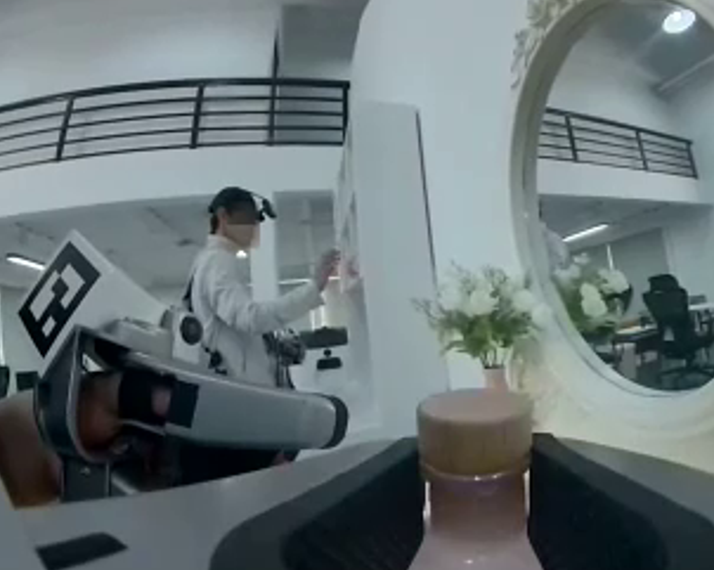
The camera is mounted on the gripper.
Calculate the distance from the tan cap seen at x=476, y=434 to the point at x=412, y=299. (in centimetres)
115.4 centimetres
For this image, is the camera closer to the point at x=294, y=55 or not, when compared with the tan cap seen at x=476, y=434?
no
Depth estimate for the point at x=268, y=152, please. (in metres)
3.631 metres
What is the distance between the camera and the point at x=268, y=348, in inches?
62.7 inches
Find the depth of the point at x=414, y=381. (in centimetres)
119.6 centimetres
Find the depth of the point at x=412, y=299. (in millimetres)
1230 millimetres
